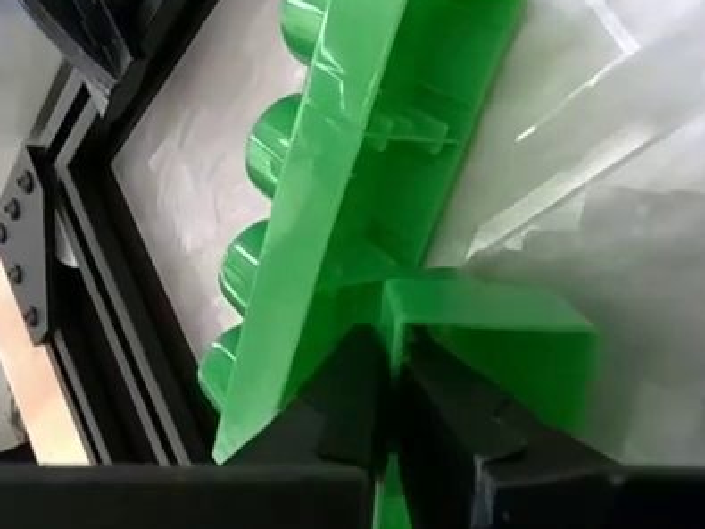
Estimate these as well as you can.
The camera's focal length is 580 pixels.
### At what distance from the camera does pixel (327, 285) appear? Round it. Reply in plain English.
That's 12 cm.

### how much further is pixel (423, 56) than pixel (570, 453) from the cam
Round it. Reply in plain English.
Roughly 5 cm.

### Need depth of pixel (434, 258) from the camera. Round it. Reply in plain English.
That's 13 cm.

